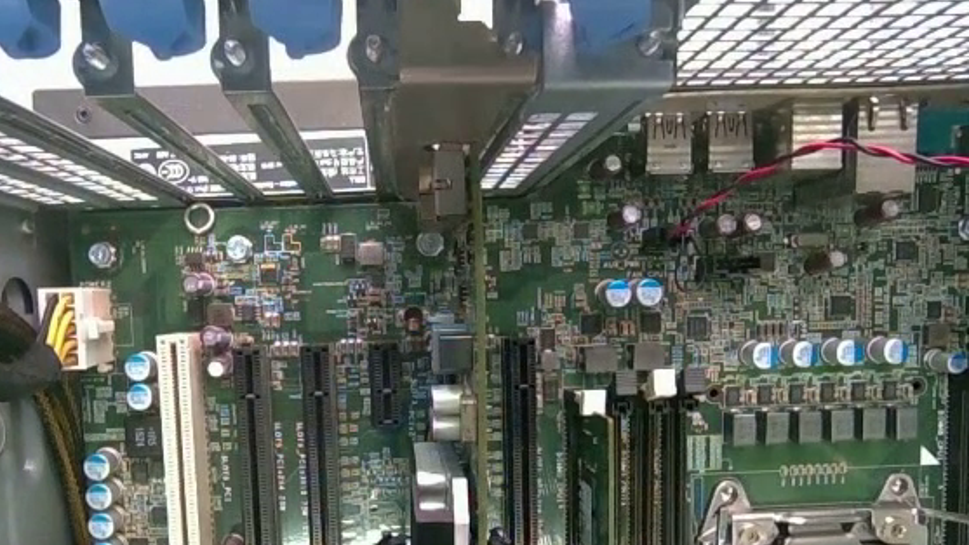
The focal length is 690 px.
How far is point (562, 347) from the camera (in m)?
0.214
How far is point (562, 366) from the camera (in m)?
0.214
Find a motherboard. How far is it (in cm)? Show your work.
Pixel: (712, 417)
Edge pixels: (96, 370), (949, 446)
Size in the image = sqrt((949 - 96)**2 + (446 - 370)**2) = 856 px
Real size ~ 27.2 cm
Depth = focal length * real size / size in the image = 690 * 27.2 / 856 = 21.9 cm
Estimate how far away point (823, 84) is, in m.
0.173
